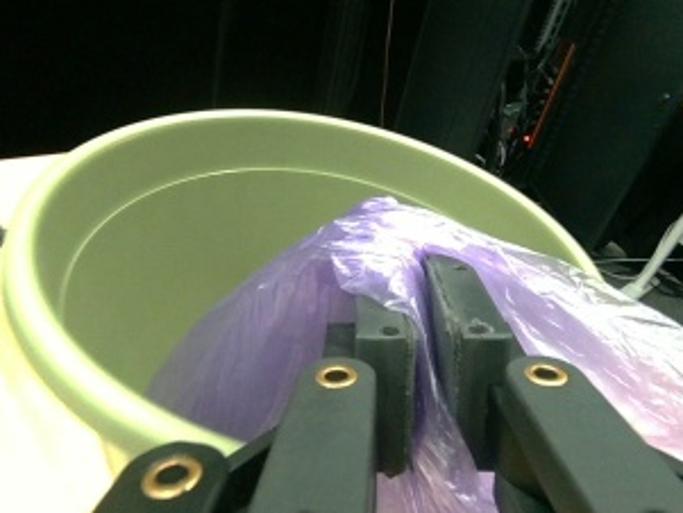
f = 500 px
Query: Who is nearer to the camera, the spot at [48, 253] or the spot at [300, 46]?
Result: The spot at [48, 253]
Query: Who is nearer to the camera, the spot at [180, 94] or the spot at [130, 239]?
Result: The spot at [130, 239]
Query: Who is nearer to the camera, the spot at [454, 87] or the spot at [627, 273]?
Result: The spot at [454, 87]
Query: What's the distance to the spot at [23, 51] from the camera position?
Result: Approximately 1.1 m
